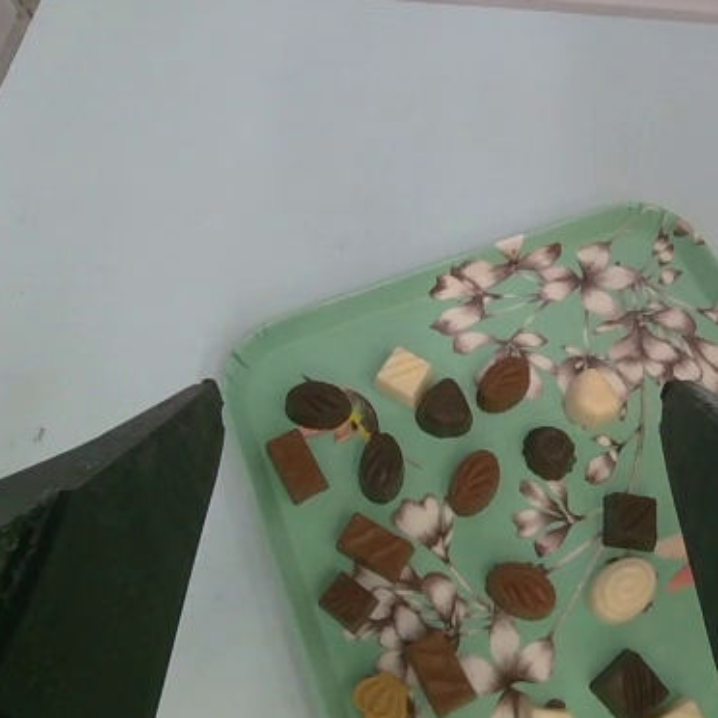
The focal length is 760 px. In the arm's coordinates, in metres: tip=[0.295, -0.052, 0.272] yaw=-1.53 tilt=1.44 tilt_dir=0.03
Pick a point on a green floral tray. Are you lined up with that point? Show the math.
Green floral tray: pixel (620, 292)
Spot straight below the gripper: (417, 625)
Offset right in the image: about 0.123 m
Offset up in the image: about 0.194 m
Image right, in the arm's axes = (cos(yaw), sin(yaw)) = (cos(-1.53), sin(-1.53)) = (0.041, -0.999)
Image up, in the arm's axes = (-sin(yaw), cos(yaw)) = (0.999, 0.041)
Move = offset right * image right + offset up * image up = 0.123 * (0.041, -0.999) + 0.194 * (0.999, 0.041) = (0.199, -0.115) m
Goal = tip + move = (0.295, -0.052) + (0.199, -0.115) = (0.494, -0.167) m
Distance to move = sqrt(0.199^2 + (-0.115)^2) = 0.230 m
Lined up (within 0.02 m)? 0.230 >= 0.02, so no
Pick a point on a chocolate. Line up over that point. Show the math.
Chocolate: pixel (290, 452)
Spot straight below the gripper: (417, 625)
Offset right in the image: about -0.069 m
Offset up in the image: about 0.083 m
Image right, in the arm's axes = (cos(yaw), sin(yaw)) = (cos(-1.53), sin(-1.53)) = (0.041, -0.999)
Image up, in the arm's axes = (-sin(yaw), cos(yaw)) = (0.999, 0.041)
Move = offset right * image right + offset up * image up = -0.069 * (0.041, -0.999) + 0.083 * (0.999, 0.041) = (0.080, 0.072) m
Goal = tip + move = (0.295, -0.052) + (0.080, 0.072) = (0.375, 0.020) m
Distance to move = sqrt(0.080^2 + 0.072^2) = 0.108 m
Lined up before moving (within 0.02 m)? 0.108 >= 0.02, so no
